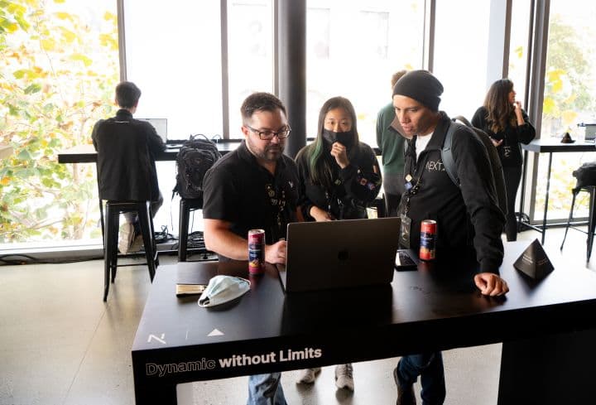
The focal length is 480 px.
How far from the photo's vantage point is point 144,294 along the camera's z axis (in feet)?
12.1

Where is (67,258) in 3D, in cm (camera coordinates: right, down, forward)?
(-216, 53, 450)

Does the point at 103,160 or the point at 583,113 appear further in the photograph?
the point at 583,113

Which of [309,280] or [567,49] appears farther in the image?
[567,49]

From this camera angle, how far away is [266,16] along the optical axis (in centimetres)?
479

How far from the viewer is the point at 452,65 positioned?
5.54 meters

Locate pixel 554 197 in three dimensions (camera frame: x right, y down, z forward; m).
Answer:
(3.07, -0.06, 5.74)

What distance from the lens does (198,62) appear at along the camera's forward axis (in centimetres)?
473

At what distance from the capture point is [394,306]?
1521mm

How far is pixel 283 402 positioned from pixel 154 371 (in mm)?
742

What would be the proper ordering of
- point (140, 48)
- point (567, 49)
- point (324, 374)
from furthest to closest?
point (567, 49), point (140, 48), point (324, 374)

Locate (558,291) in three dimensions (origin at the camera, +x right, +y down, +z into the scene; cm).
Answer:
(91, 31, 168)

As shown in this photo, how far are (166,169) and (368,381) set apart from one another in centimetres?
317

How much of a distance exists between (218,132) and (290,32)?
1.24 meters

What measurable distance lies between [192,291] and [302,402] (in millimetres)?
1021

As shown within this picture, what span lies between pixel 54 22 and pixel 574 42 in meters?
5.50

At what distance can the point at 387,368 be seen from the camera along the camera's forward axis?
2605 mm

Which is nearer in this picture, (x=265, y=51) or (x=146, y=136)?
(x=146, y=136)

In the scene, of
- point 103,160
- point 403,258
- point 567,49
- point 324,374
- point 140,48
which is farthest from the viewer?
point 567,49

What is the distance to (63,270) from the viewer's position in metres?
4.20

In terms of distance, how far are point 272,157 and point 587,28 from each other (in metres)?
5.26

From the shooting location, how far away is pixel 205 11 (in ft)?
15.3

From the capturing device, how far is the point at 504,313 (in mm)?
1496
